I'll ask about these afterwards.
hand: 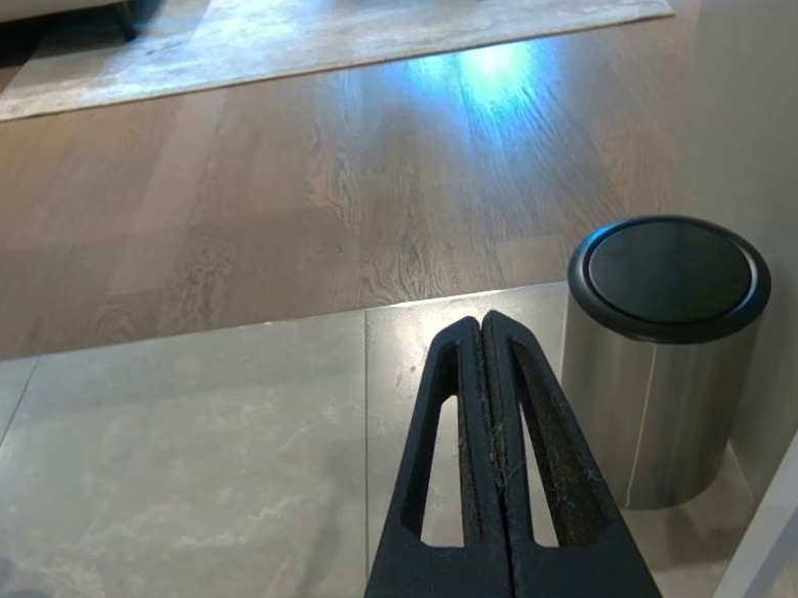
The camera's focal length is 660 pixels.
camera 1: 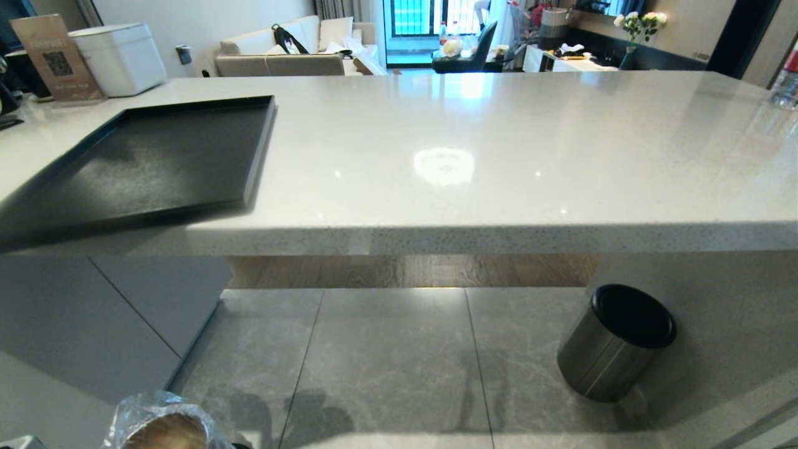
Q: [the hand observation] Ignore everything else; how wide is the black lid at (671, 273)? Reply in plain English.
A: Looks like 20.1 cm.
